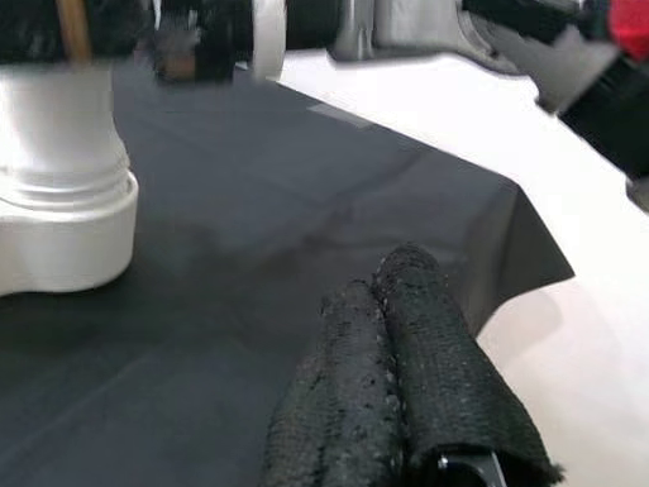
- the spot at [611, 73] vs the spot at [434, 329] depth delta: 9.3 cm
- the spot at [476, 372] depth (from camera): 6.1 cm
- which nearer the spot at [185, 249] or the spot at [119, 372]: the spot at [119, 372]
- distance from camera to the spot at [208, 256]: 26.5 cm
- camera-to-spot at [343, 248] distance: 29.8 cm
